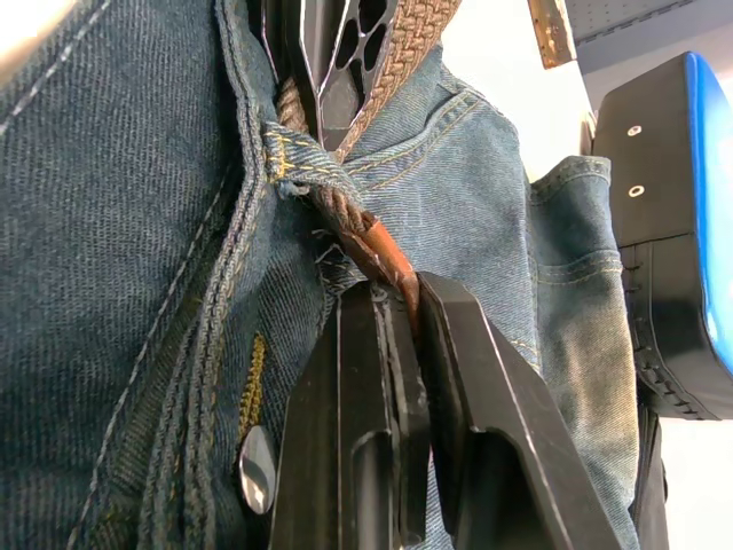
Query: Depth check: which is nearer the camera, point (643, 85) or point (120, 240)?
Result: point (120, 240)
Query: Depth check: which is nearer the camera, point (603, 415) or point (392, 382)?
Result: point (392, 382)
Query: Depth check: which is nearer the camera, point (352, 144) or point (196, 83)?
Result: point (196, 83)
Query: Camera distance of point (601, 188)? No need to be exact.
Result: 27 cm
